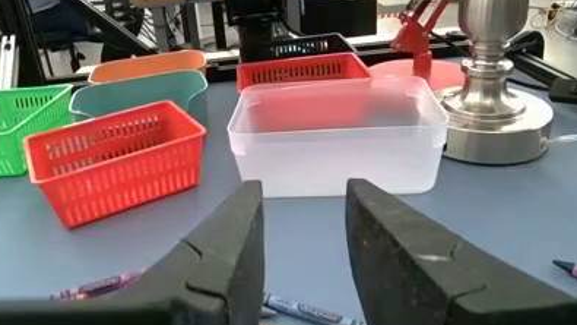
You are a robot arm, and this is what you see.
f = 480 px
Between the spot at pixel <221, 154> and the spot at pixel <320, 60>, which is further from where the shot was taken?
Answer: the spot at pixel <320, 60>
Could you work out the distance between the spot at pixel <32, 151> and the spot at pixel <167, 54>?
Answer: about 307 millimeters
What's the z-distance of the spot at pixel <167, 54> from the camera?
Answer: about 685 millimeters
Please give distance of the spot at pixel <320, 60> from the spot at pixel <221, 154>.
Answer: about 204 millimeters
